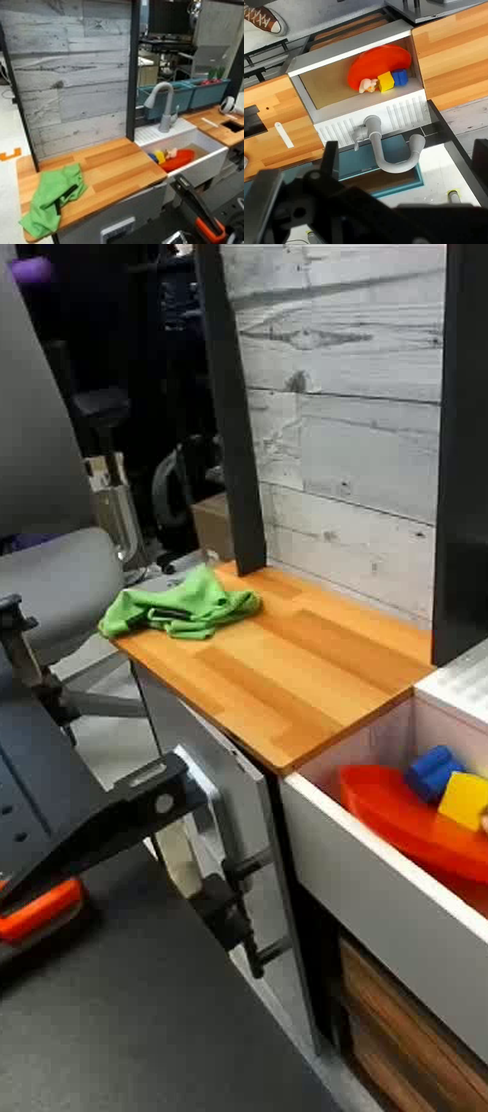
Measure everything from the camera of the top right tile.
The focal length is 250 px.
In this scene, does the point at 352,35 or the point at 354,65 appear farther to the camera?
the point at 352,35

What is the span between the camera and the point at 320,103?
0.78m

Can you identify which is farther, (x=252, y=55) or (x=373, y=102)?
(x=252, y=55)

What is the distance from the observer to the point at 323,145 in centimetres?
76.6

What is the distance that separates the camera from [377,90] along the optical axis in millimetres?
753

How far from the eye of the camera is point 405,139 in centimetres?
70.1

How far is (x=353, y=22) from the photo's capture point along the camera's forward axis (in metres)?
1.03

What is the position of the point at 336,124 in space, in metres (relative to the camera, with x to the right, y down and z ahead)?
(-0.087, 0.008, 0.733)

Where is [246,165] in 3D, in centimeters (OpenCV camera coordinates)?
(-37.4, 13.6, 77.5)

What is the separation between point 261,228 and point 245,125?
71.6 centimetres

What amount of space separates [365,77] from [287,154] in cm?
33.6

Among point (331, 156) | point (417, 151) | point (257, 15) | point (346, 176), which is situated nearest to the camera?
point (331, 156)

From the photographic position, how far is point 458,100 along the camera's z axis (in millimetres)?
716

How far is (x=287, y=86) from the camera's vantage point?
66.1 centimetres

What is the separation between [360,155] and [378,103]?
15.7 cm

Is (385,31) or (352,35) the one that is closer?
(385,31)

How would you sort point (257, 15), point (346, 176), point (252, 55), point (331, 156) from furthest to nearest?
point (252, 55) → point (257, 15) → point (346, 176) → point (331, 156)

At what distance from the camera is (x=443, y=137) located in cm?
64.0

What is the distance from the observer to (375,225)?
78 millimetres

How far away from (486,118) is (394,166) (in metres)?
0.29

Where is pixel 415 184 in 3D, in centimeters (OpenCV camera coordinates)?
(12.3, 15.6, 62.0)

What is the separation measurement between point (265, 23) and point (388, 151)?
759mm

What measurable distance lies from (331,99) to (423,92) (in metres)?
0.28
